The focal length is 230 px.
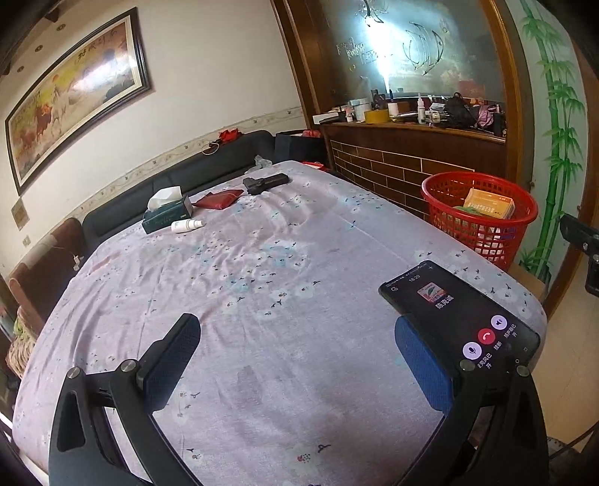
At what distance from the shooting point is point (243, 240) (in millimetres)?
386

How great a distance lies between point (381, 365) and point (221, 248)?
1.030ft

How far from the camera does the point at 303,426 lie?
128 mm

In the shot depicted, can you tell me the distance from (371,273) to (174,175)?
164.9 cm

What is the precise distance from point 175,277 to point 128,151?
1.794m

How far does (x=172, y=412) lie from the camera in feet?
0.482

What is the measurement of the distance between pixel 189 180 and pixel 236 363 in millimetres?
1579

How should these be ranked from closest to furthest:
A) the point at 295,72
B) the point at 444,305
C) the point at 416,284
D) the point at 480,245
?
the point at 444,305, the point at 416,284, the point at 480,245, the point at 295,72

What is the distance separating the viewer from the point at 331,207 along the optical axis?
409 millimetres

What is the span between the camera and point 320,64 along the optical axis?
3.691 feet

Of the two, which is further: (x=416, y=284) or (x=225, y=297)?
(x=225, y=297)

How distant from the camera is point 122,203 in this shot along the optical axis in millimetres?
1371

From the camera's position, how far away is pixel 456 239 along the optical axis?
26.4cm

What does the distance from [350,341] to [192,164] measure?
1.668 m

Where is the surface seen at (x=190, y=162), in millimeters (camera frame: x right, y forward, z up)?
(-789, 1477, 635)

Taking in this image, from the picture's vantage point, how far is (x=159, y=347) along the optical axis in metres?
0.072

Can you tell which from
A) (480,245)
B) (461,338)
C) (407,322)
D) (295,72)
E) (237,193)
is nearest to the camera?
(407,322)

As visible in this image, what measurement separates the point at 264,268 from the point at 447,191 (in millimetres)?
357

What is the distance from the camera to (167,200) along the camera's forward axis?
22.06 inches

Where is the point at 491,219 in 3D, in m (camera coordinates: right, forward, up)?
(0.231, 0.201, 0.035)

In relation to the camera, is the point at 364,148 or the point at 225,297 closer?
the point at 225,297

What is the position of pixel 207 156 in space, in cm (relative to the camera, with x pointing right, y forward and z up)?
(-65.4, 148.5, 67.4)

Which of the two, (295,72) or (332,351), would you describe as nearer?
(332,351)
